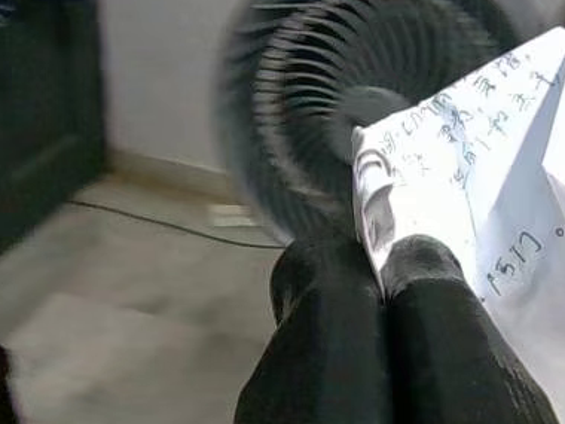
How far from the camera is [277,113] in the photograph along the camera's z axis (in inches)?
18.83

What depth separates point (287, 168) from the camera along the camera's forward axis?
0.494 meters

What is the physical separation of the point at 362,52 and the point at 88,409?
2.591ft

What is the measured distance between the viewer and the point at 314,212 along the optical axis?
0.498 metres

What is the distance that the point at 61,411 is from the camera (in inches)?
38.34

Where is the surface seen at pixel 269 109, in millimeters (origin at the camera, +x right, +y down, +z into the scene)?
(-9, -81, 479)

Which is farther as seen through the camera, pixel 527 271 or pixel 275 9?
pixel 275 9

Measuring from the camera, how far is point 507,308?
0.108 meters

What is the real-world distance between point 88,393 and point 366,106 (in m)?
0.782

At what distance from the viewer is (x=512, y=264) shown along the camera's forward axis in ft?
0.360

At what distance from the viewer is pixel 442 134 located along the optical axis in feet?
0.366

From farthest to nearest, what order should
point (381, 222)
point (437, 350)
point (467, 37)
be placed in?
point (467, 37)
point (381, 222)
point (437, 350)

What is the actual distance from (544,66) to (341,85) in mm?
350

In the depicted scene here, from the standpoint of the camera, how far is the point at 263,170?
0.499 metres

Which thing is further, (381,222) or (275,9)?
(275,9)

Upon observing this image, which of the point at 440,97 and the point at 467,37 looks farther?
the point at 467,37

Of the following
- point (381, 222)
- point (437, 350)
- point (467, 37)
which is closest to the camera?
point (437, 350)

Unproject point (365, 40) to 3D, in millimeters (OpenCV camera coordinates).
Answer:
(61, -124, 437)

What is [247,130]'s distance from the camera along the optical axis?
49.0 cm

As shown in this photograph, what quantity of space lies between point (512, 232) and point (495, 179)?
0.011 meters

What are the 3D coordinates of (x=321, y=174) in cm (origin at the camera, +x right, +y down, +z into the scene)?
(3.2, -2.9, 48.4)

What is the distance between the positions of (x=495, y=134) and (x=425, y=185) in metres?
0.016
